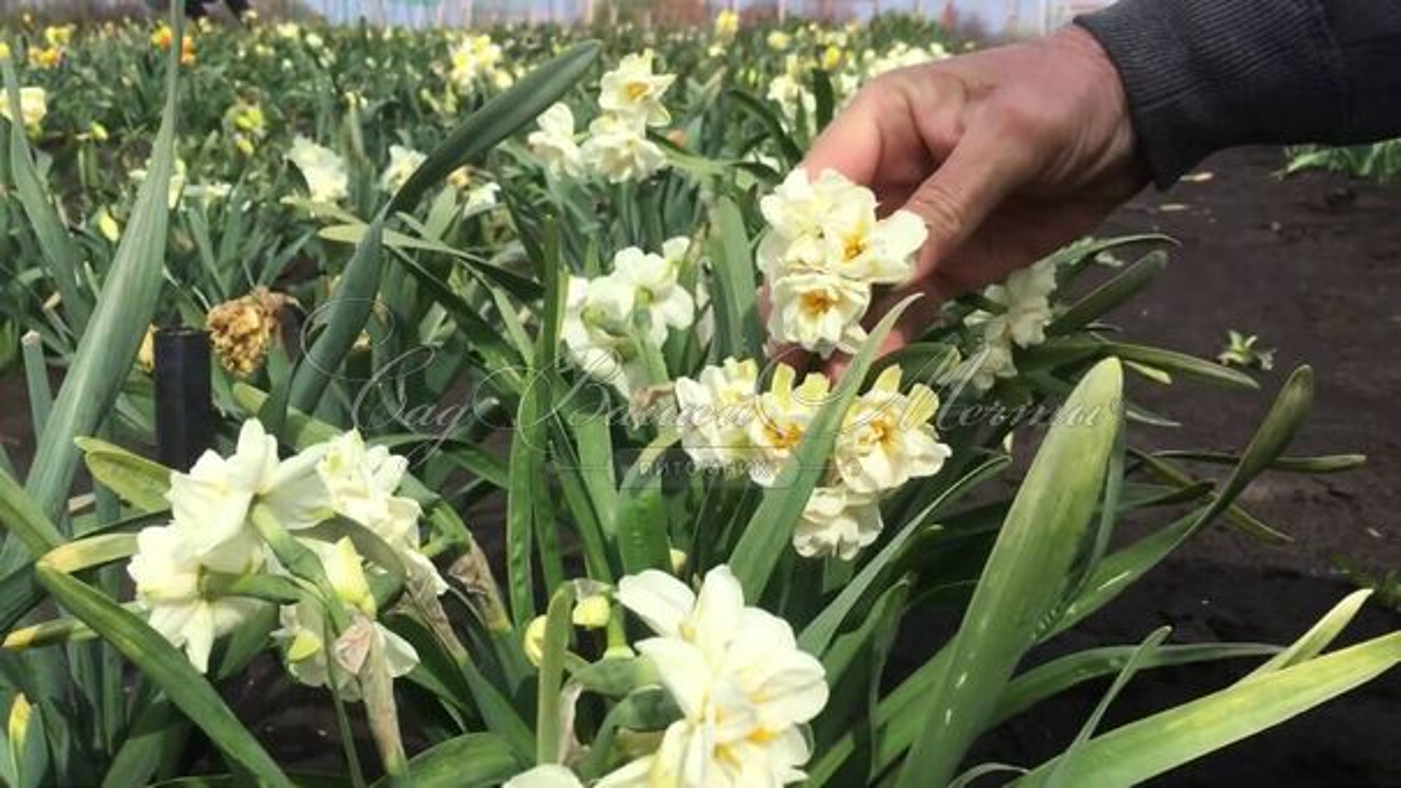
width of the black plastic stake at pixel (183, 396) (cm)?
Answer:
2.0 cm, roughly.
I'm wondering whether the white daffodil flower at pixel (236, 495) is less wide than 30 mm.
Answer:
No.
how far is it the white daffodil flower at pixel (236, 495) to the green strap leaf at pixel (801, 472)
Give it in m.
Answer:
Approximately 0.221 m.
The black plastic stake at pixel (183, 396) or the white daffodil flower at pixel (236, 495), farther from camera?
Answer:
It's the black plastic stake.
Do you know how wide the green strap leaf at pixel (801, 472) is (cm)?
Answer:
That'd be about 1.3 cm.
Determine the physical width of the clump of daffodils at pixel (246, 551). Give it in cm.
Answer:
I'd say 8.8 cm.
